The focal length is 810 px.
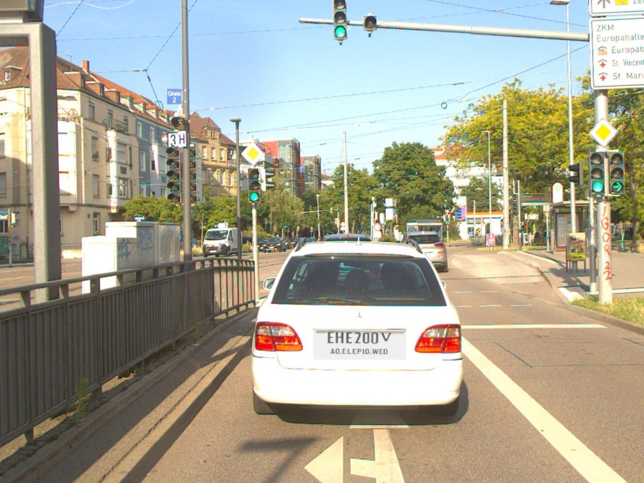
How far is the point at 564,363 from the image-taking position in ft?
32.1

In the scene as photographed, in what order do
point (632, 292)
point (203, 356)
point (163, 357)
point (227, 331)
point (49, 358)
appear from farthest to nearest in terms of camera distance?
point (632, 292), point (227, 331), point (203, 356), point (163, 357), point (49, 358)

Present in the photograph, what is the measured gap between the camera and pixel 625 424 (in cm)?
671

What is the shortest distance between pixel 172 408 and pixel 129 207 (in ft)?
242

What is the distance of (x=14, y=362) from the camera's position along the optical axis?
4952 mm

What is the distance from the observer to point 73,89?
7426 centimetres

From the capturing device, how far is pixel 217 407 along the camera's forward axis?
740 cm

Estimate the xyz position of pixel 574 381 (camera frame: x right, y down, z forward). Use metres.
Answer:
(2.71, 1.44, 8.61)

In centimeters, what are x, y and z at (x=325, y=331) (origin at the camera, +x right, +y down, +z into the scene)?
(3, 63, 597)

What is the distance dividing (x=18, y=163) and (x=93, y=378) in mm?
70403

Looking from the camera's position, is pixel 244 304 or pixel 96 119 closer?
pixel 244 304

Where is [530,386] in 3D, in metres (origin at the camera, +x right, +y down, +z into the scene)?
(2.17, 1.44, 8.32)

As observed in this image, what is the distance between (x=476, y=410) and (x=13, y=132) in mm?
71794

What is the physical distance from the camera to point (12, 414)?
4.87 m

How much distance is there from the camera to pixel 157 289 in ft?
28.5

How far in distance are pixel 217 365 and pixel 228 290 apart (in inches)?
186

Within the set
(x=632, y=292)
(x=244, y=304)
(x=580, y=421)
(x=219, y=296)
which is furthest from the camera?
(x=632, y=292)

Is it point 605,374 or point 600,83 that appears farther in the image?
point 600,83

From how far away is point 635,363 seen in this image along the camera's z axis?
31.7 feet

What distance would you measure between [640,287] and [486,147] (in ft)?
151

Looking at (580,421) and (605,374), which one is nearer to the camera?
(580,421)

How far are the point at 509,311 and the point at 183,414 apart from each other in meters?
10.9

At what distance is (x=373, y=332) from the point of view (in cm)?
590
